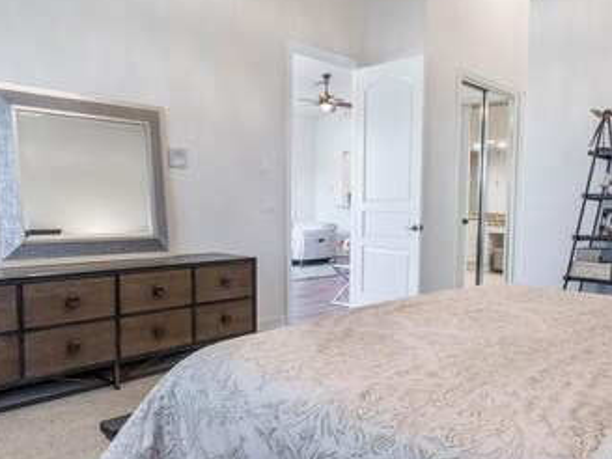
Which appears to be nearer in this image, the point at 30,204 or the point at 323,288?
the point at 30,204

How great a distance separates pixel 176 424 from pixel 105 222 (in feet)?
8.29

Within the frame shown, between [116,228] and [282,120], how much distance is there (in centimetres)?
147

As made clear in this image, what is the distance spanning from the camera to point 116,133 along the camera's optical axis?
3750 mm

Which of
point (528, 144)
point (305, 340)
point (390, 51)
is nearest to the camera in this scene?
point (305, 340)

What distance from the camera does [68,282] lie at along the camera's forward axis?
308 centimetres

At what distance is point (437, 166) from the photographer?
472cm

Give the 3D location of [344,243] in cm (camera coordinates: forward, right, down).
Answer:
(998, 72, 25)

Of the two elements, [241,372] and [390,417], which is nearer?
[390,417]

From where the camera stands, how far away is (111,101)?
12.2 ft

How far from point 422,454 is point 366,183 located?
13.3 ft

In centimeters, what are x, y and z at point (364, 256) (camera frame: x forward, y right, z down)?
(486, 53, 24)

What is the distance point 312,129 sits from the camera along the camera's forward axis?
10.8 meters

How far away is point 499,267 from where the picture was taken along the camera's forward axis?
844 cm

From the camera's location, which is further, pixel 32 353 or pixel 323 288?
pixel 323 288

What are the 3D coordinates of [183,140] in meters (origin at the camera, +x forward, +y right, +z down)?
(4.03, -0.78, -0.59)

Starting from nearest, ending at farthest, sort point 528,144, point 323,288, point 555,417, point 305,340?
1. point 555,417
2. point 305,340
3. point 528,144
4. point 323,288

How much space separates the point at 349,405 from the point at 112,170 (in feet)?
9.95

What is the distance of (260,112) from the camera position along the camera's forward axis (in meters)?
4.36

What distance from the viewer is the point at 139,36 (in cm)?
383

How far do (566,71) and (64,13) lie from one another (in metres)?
3.16

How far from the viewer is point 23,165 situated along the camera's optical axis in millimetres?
3379

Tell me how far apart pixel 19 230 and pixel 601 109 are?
141 inches
